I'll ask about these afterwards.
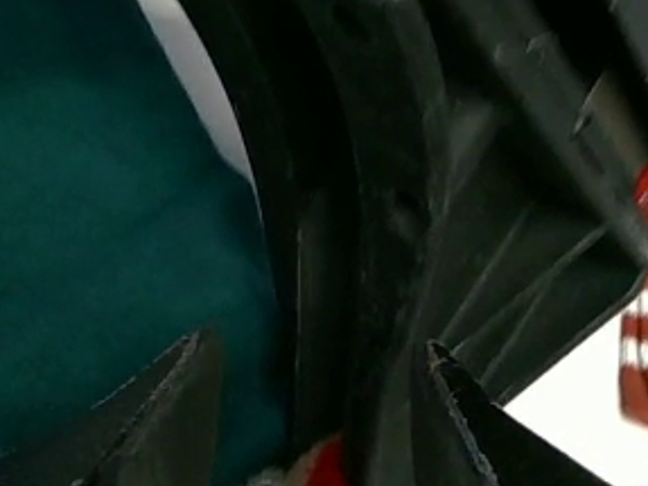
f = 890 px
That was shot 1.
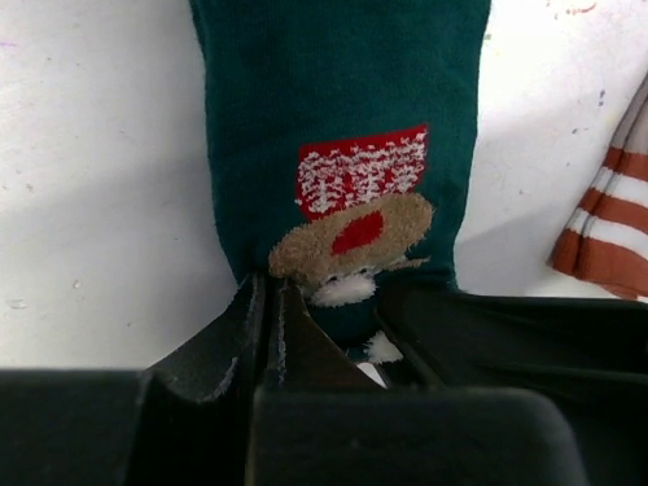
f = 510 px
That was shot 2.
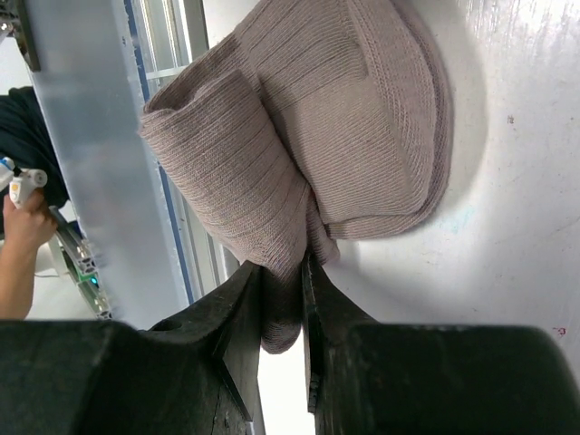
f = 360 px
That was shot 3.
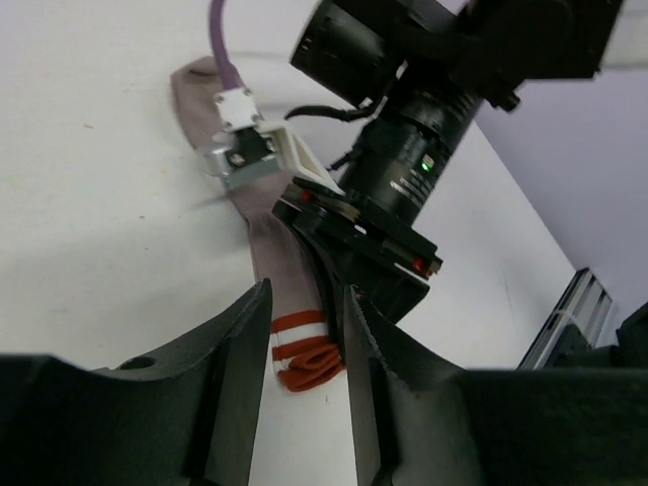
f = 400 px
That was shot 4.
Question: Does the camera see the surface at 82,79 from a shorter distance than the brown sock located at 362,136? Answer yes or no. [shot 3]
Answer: no

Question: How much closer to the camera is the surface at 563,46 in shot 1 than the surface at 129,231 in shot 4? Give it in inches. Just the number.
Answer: 4.8

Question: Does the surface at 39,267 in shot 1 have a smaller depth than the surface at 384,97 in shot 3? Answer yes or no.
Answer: no

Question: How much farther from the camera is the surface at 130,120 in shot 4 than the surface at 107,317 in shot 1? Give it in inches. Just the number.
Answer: 4.5

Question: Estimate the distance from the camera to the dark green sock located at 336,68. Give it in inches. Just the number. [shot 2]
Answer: 4.9

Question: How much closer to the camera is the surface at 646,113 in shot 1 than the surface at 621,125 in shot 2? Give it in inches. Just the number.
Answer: 2.1

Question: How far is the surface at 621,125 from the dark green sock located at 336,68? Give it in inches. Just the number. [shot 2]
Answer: 5.6

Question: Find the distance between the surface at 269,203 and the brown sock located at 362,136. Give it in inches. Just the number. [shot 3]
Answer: 1.4

